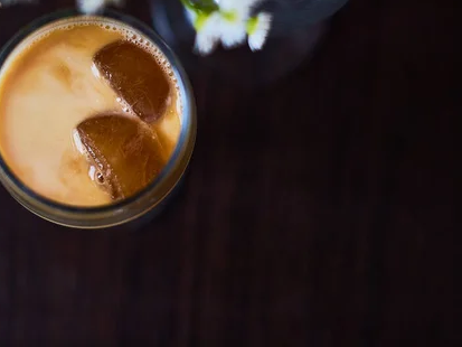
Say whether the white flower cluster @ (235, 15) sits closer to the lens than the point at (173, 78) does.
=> Yes
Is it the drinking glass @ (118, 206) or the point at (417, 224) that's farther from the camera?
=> The point at (417, 224)
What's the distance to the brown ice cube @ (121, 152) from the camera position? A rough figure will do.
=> Around 398 millimeters
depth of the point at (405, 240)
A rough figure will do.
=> Around 457 millimeters
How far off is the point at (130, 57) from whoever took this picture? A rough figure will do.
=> Around 406 millimeters
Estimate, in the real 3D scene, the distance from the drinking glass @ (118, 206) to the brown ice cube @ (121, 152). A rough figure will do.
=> Around 30 millimeters
